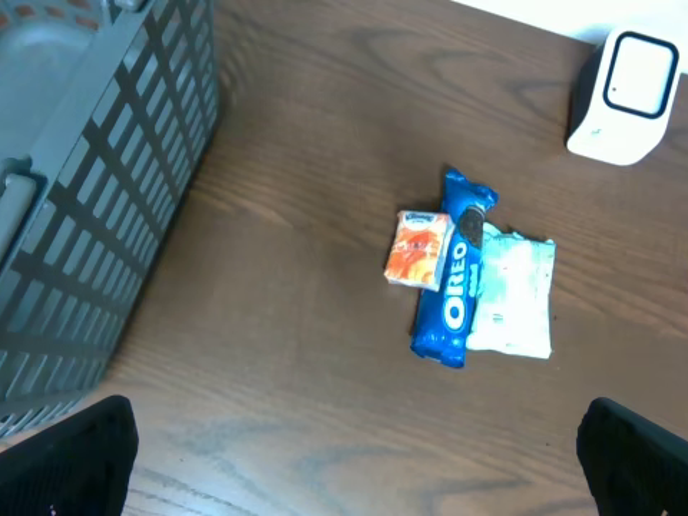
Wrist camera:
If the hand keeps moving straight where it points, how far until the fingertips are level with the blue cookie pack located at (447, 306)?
11.9 in or so.
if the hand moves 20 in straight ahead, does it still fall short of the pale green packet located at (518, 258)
No.
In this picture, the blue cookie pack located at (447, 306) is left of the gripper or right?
The blue cookie pack located at (447, 306)? right.
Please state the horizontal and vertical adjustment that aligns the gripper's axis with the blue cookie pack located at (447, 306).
Go 3.5 in right and 6.3 in down.
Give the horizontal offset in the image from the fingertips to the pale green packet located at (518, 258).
That's 6.3 in right.
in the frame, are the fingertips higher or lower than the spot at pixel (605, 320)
In the frame, the fingertips appear lower than the spot at pixel (605, 320).
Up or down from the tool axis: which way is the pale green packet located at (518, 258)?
It's down.
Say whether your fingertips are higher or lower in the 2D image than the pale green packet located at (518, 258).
The fingertips are lower in the 2D image.
